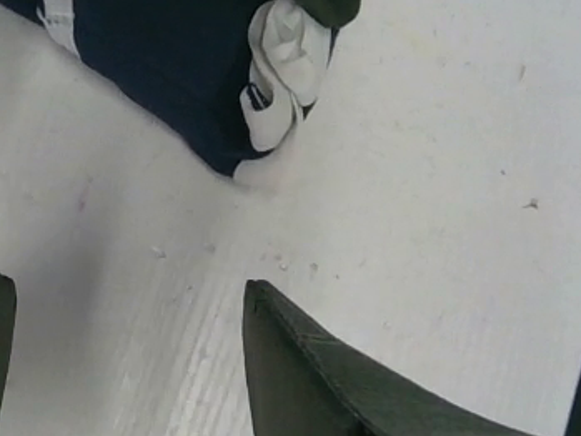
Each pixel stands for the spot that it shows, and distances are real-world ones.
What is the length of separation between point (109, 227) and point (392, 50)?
0.122 meters

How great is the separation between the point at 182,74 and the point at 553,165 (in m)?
0.150

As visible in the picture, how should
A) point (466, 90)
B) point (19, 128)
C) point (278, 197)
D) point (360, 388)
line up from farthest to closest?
point (466, 90)
point (278, 197)
point (19, 128)
point (360, 388)

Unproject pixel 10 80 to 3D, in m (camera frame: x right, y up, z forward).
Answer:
(-0.090, 0.045, 0.221)

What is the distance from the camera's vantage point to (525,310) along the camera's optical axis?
28.4 cm

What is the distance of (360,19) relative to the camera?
269mm

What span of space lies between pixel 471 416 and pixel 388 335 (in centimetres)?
17.6

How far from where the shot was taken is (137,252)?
0.232 meters

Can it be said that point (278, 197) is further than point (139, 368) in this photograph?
Yes

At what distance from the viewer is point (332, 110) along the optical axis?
262mm

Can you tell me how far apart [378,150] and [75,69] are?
0.363 feet

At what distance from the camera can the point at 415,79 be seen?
0.904 ft

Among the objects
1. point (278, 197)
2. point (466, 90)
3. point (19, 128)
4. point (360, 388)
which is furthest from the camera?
point (466, 90)

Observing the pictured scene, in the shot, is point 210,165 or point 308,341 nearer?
point 308,341

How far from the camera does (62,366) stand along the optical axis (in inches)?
8.66

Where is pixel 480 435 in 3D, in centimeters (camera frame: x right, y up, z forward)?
(1.8, -2.2, 7.7)

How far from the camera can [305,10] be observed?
0.759 feet

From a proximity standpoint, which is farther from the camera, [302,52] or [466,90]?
[466,90]

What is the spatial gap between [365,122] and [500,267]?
0.239 feet

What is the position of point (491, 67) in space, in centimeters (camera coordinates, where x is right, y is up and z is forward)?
(7.3, 5.6, 28.8)

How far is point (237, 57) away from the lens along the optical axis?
0.766ft

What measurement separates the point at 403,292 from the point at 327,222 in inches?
1.47

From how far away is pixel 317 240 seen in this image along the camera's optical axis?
0.256 m
